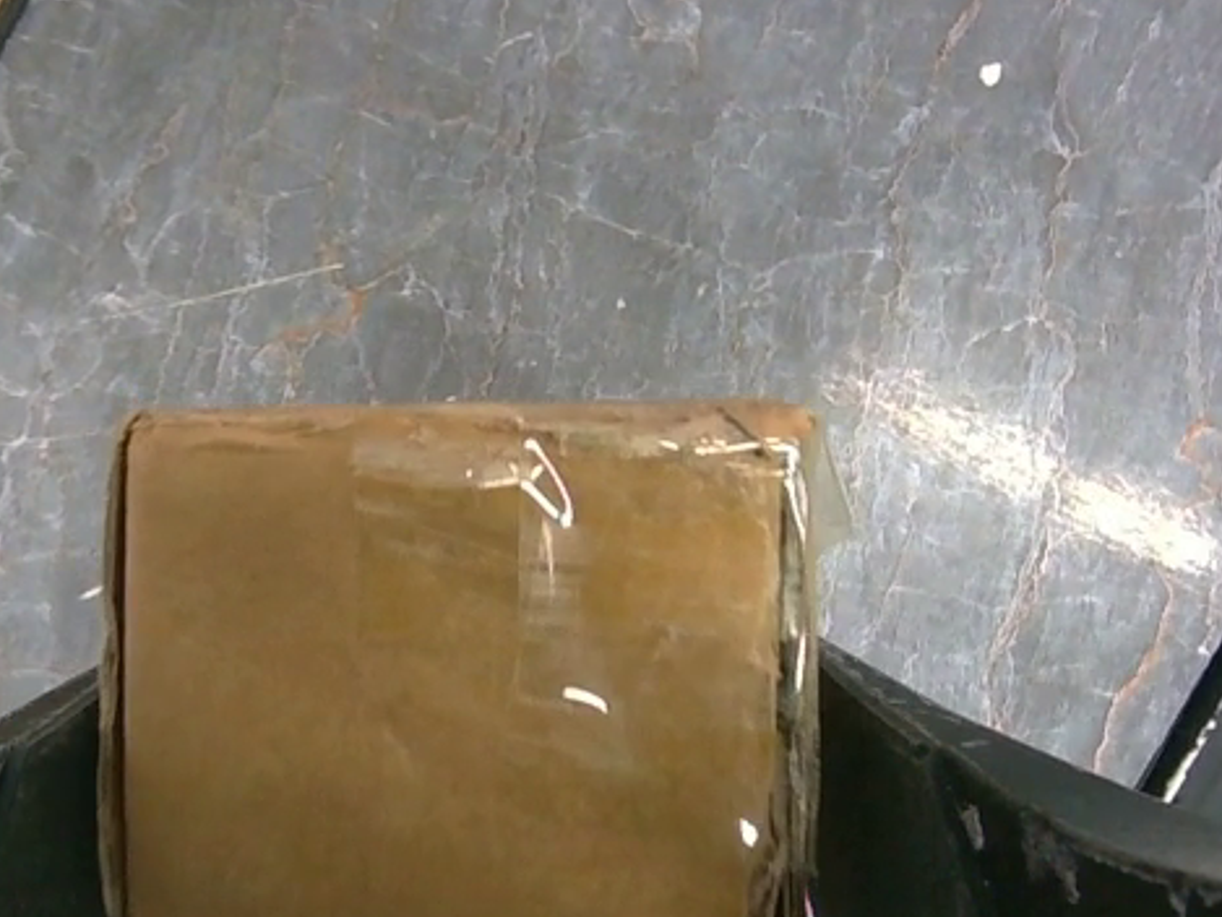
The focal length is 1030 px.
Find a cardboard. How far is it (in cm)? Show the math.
Location: (457, 683)
Endpoints: (105, 735), (811, 735)
Apparent span = 811 - 105 = 706 px
Actual span ≈ 7.2 cm
Distance from the camera = focal length * actual span / apparent span = 1030 * 7.2 / 706 = 10.5 cm
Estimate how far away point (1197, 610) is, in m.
0.320
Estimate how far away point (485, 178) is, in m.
0.333
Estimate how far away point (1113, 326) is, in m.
0.320
